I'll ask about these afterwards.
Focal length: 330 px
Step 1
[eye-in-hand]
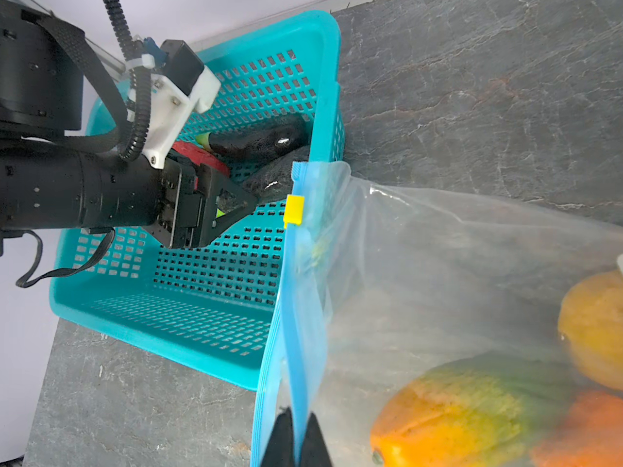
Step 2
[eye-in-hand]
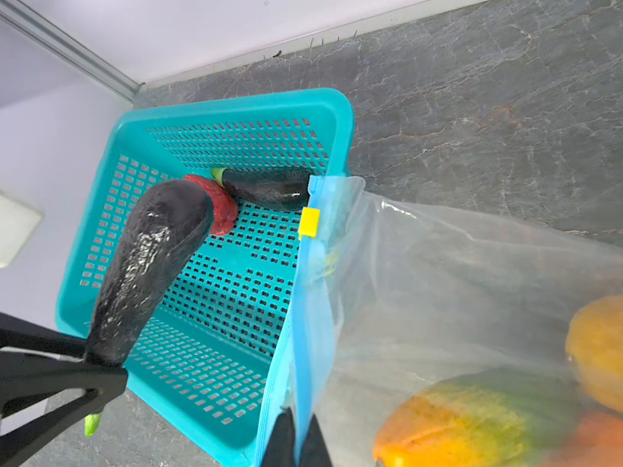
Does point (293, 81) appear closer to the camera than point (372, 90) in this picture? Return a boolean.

false

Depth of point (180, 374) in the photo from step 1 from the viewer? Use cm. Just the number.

38.3

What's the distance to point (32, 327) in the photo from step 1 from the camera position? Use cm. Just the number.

56.7

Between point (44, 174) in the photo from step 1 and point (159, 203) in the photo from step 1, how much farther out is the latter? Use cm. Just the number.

6.4

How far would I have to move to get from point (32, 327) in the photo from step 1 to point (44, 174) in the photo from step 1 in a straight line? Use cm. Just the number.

55.1

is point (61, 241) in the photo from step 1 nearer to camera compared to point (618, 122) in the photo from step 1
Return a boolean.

false

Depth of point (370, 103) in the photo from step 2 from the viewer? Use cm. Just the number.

35.5

